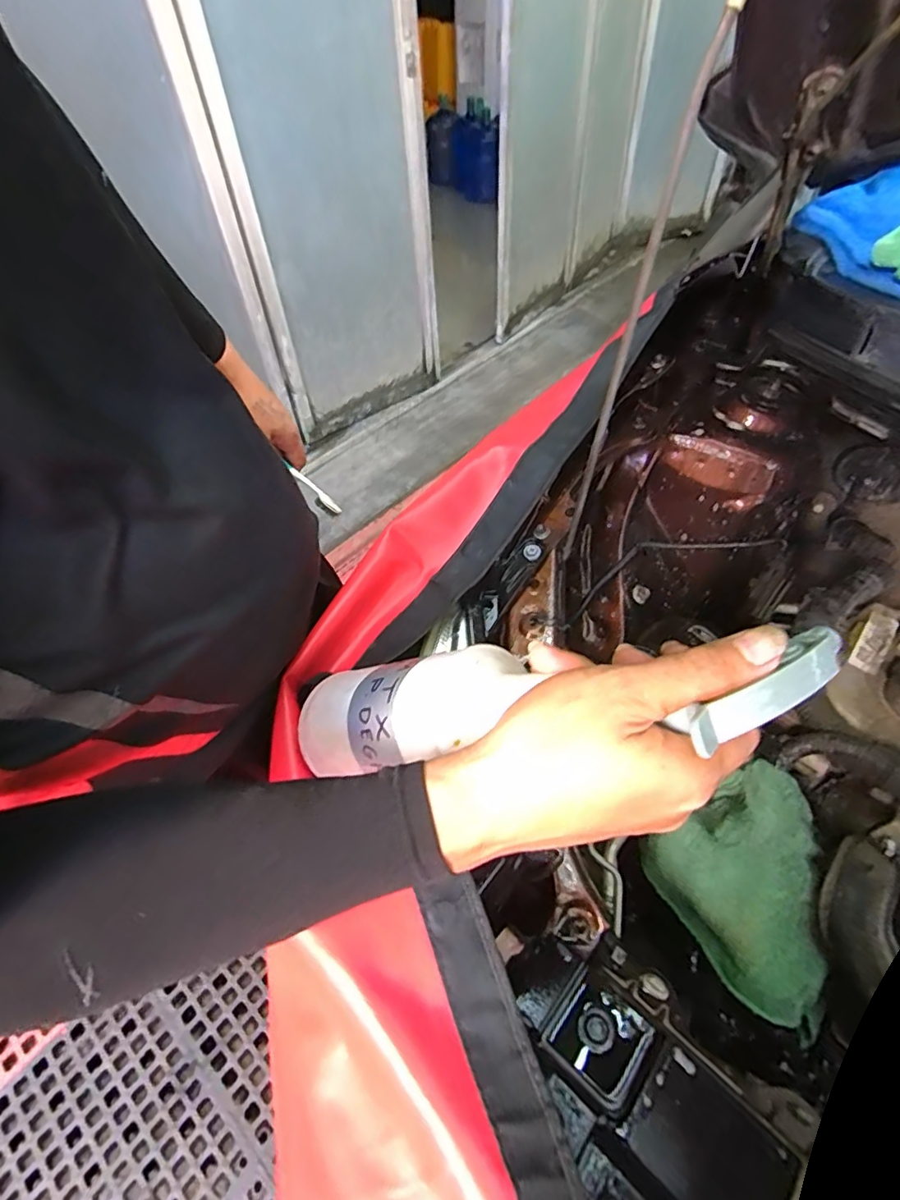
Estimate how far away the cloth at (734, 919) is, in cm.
48.4
